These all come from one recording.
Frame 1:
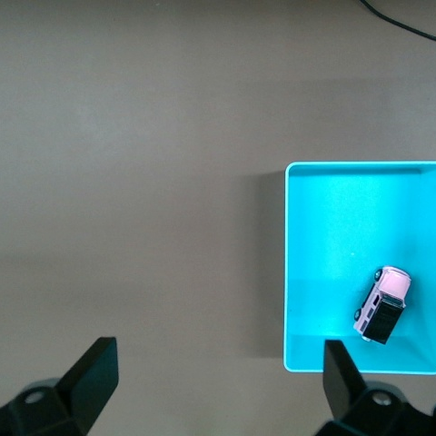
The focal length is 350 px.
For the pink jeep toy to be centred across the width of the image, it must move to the left.
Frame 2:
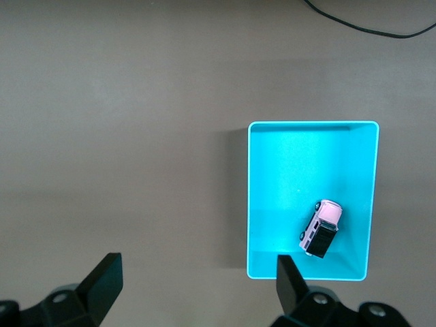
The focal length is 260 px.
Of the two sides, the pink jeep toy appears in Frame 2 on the right.
